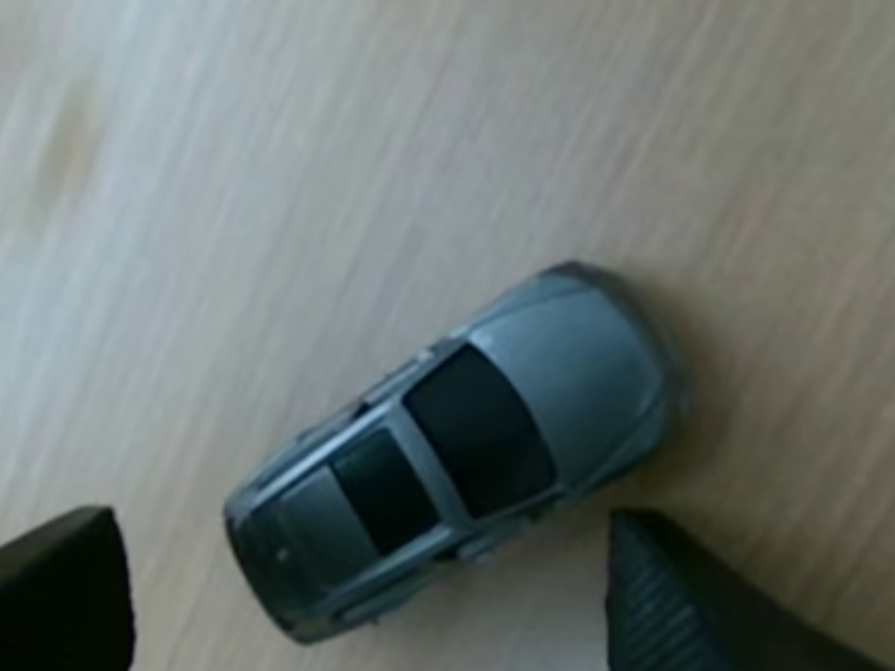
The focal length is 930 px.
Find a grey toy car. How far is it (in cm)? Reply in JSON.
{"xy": [554, 392], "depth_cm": 10.1}
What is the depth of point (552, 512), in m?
0.107
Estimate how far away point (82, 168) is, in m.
0.133
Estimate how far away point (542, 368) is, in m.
0.102
